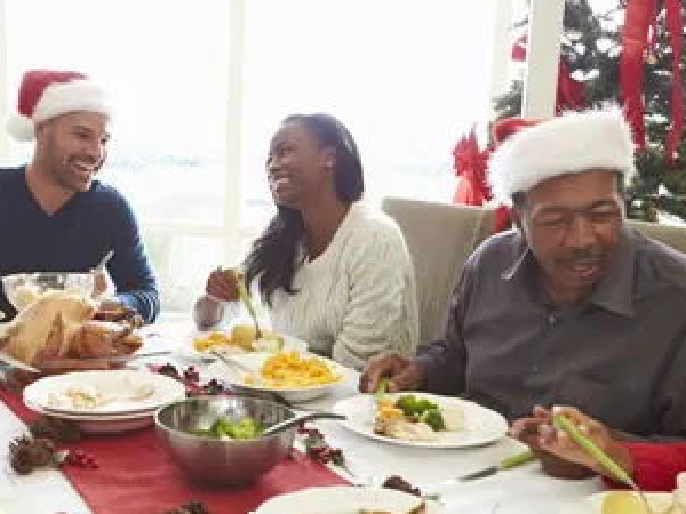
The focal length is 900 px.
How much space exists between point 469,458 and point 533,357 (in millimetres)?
542

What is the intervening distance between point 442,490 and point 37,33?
530 cm

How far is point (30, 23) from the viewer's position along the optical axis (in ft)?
19.6

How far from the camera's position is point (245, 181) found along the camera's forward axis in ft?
19.7

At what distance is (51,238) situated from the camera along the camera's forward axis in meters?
3.07

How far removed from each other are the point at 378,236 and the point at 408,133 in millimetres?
3069

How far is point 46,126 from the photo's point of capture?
3147 millimetres

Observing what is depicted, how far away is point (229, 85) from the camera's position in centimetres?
582

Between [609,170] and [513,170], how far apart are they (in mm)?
214

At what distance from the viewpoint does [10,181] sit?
3109mm

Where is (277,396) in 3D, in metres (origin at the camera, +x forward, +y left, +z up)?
(2.03, 0.15, -0.32)

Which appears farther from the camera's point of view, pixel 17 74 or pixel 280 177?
pixel 17 74

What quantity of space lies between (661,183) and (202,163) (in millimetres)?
3179

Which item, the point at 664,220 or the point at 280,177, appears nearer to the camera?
the point at 280,177

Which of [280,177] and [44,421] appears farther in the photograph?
[280,177]

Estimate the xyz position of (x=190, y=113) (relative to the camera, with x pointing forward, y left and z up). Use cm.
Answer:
(599, 102, 96)

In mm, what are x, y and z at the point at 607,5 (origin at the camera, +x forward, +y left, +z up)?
(4019, -1100, 1057)

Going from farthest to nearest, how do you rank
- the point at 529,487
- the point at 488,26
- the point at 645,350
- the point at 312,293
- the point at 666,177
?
the point at 488,26, the point at 666,177, the point at 312,293, the point at 645,350, the point at 529,487

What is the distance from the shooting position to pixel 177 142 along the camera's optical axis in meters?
6.06

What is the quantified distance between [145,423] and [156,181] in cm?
457

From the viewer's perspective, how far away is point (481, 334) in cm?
236

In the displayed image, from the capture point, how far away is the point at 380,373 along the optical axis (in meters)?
2.21

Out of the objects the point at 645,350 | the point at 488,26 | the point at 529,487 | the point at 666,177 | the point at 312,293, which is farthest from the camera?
the point at 488,26
